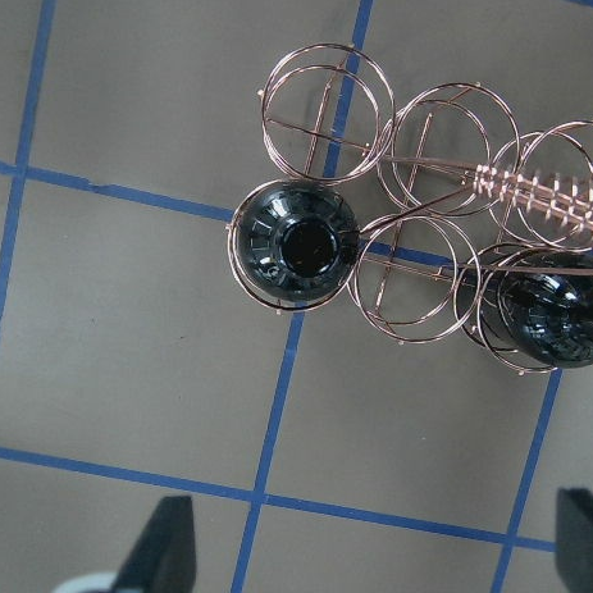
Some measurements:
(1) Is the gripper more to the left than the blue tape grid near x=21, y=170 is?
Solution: no
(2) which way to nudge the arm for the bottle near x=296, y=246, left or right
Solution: left
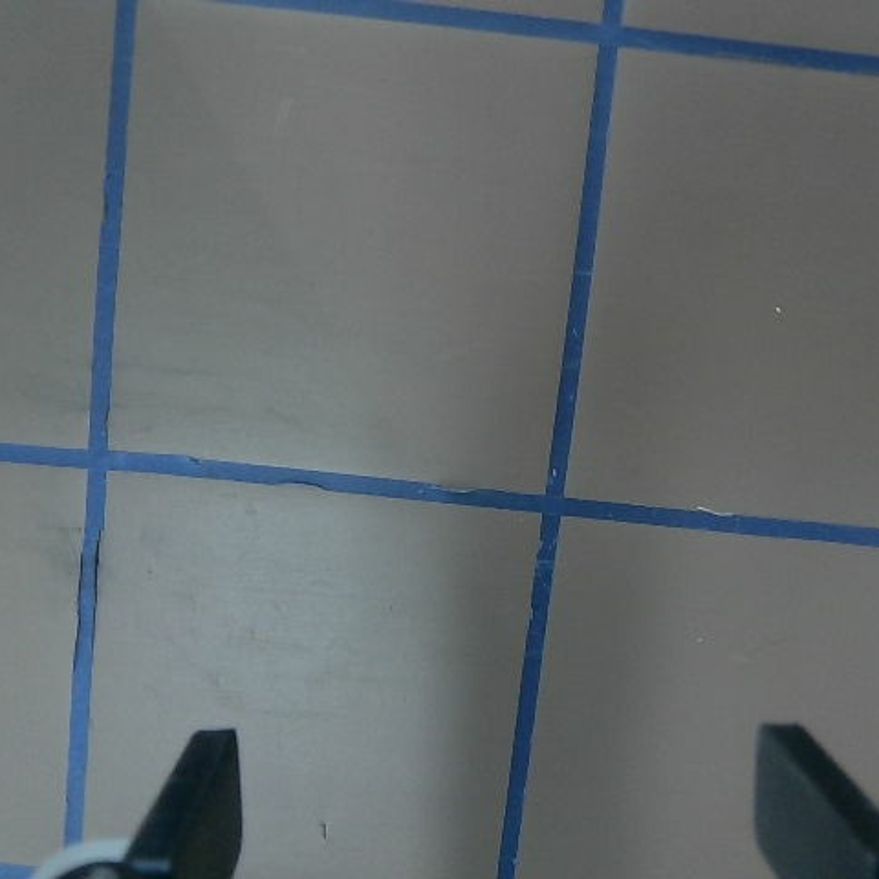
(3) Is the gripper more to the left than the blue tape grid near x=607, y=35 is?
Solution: yes
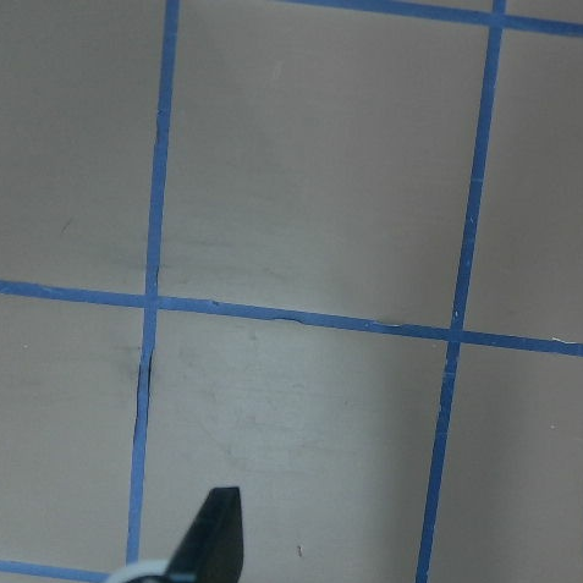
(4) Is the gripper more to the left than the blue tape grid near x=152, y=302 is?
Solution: no
